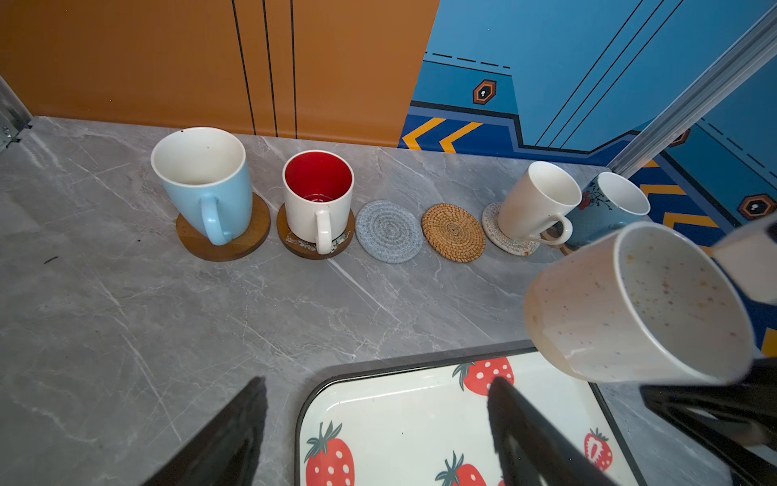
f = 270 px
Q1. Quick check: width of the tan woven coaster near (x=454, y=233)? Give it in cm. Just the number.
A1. 10.5

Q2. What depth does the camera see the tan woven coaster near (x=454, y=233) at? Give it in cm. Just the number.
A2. 43.7

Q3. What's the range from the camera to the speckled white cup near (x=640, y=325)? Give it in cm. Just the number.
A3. 14.4

